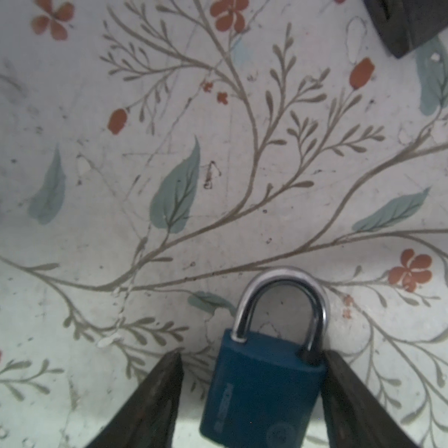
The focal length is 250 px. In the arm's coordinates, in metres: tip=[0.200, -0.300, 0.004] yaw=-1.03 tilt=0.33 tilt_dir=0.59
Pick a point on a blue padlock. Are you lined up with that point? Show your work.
Blue padlock: at (262, 391)
Where the gripper would land: (248, 366)
Gap right in the image ≈ 0.004 m
Gap up in the image ≈ 0.000 m
Image right, in the arm's axes = (cos(yaw), sin(yaw)) = (cos(-1.03), sin(-1.03)) = (0.515, -0.857)
Image up, in the arm's axes = (-sin(yaw), cos(yaw)) = (0.857, 0.515)
Move = gap right · image right + gap up · image up = 0.004 · (0.515, -0.857) + 0.000 · (0.857, 0.515) = (0.002, -0.003) m
Goal = tip + move = (0.200, -0.300) + (0.002, -0.003) = (0.202, -0.303) m
Length of the move = √(0.002² + (-0.003)²) = 0.004 m
Lined up (within 0.02 m)? 0.004 < 0.02, so yes
